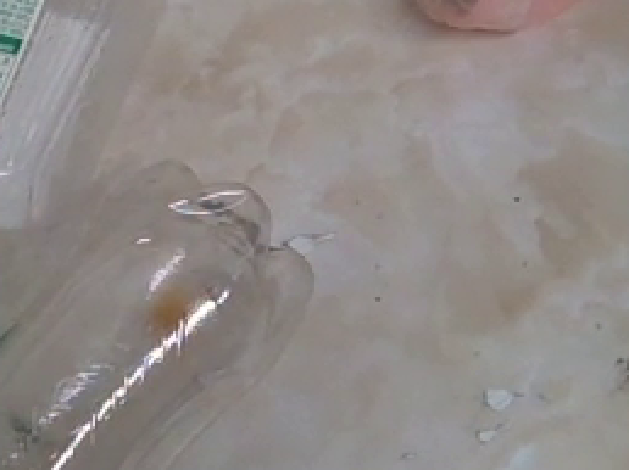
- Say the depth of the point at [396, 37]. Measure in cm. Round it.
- 34 cm.
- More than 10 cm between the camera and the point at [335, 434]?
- yes
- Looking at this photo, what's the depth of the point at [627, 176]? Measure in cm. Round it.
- Maybe 32 cm.
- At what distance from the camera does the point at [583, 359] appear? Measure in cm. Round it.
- Its depth is about 29 cm.
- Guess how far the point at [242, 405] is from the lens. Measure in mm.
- The point at [242, 405] sits about 273 mm away.
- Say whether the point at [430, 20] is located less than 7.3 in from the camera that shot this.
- no
